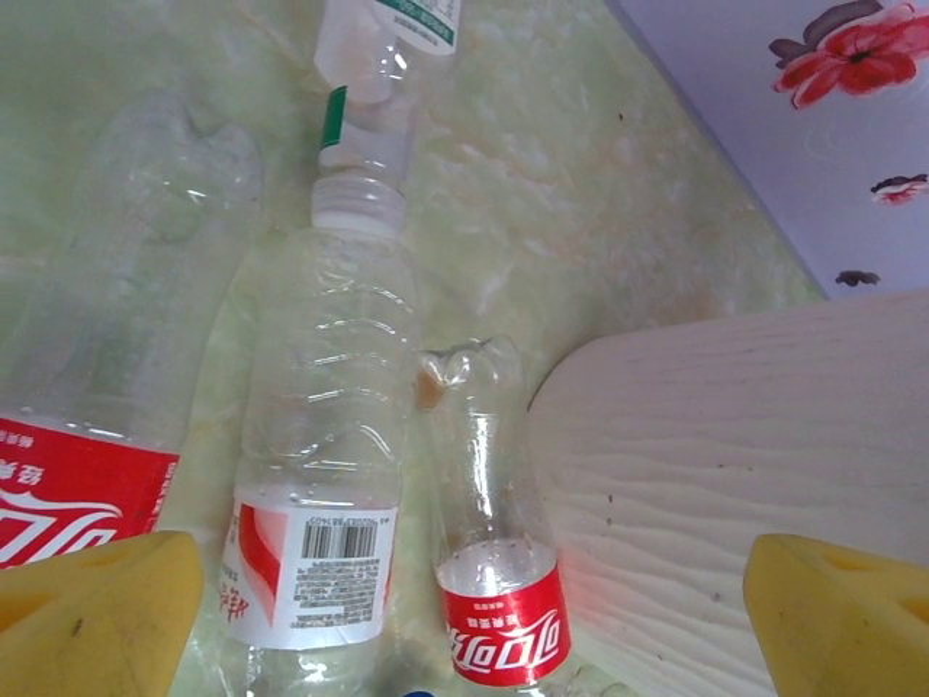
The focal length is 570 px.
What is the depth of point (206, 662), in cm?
23.5
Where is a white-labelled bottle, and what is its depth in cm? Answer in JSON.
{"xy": [305, 572], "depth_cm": 20.1}
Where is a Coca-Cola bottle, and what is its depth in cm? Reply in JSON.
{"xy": [495, 562], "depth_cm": 27.4}
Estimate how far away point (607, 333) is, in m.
0.403
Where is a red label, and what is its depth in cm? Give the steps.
Position in the image: (511, 639)
Opposite edges: (451, 643), (566, 620)
Span in pixels = sqrt((566 - 451)^2 + (643 - 620)^2) = 117 px
Actual span ≈ 5.7 cm
Distance = focal length * actual span / span in pixels = 570 * 5.7 / 117 = 27.8 cm
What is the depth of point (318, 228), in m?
0.244
